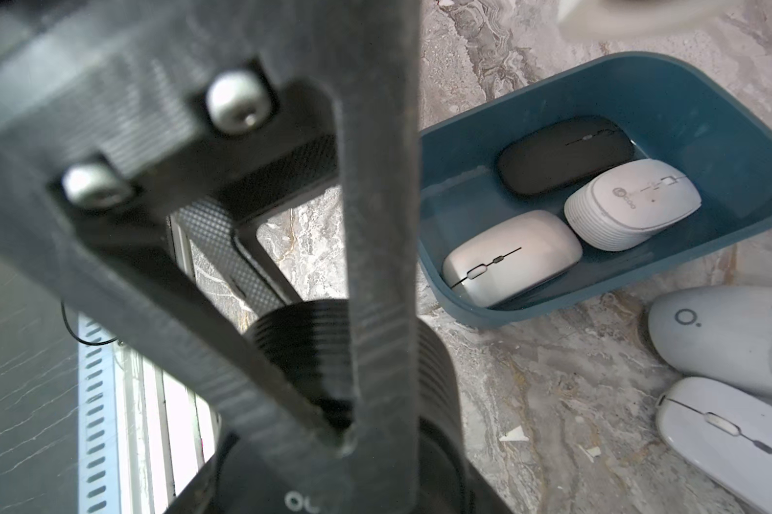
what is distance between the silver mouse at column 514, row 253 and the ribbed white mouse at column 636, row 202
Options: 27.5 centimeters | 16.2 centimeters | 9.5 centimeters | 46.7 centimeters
9.5 centimeters

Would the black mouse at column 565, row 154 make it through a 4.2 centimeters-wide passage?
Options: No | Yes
No

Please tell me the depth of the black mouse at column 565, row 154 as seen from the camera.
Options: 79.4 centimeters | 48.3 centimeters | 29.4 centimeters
29.4 centimeters

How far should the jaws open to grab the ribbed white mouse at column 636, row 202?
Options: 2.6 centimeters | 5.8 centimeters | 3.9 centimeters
5.8 centimeters

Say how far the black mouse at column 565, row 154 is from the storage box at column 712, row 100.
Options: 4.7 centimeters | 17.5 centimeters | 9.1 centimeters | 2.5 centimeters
9.1 centimeters

